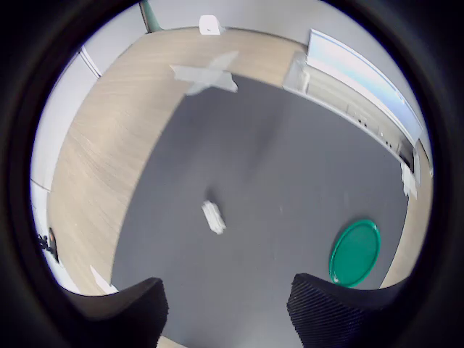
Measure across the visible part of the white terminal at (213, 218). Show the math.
Real size ≈ 3.4 cm
Edges: (206, 201), (220, 233)
Size in the image = √((220 - 206)² + (233 - 201)²) = 35 px
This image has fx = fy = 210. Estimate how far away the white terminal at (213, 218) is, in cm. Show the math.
Distance from the camera = focal length × real size / size in the image = 210 × 3.4 / 35 = 20.4 cm
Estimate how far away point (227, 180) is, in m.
0.217
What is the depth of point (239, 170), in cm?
21.8
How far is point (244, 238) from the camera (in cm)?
20.2
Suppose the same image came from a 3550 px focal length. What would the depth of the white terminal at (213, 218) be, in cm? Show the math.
Distance from the camera = focal length × real size / size in the image = 3550 × 3.4 / 35 = 344.9 cm
